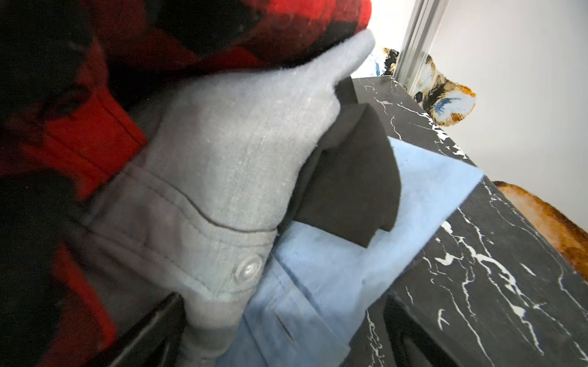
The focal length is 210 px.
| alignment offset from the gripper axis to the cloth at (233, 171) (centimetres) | left by 2.1, then up by 5.7 |
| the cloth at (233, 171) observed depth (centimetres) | 8.0 |
